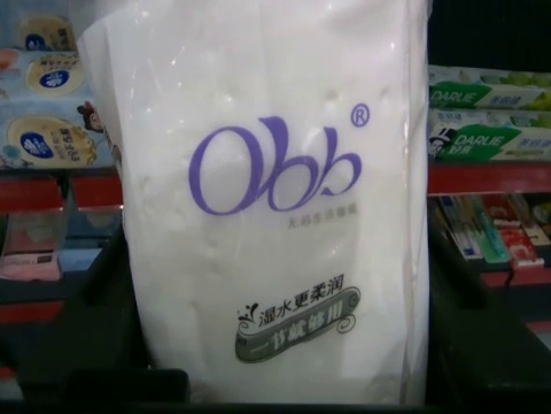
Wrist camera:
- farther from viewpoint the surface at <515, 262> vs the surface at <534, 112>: surface at <515, 262>
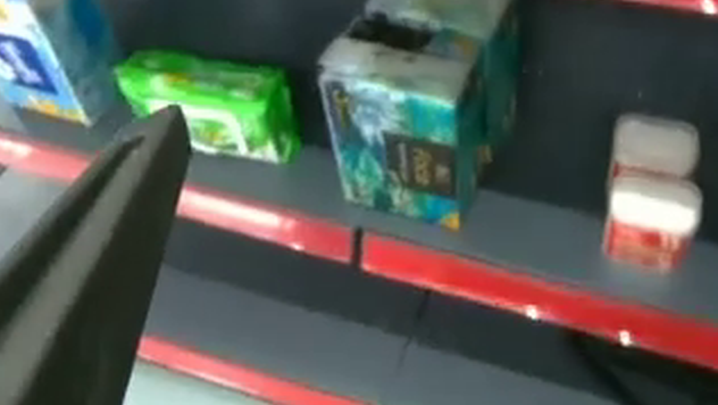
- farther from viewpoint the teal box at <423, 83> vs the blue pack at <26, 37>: blue pack
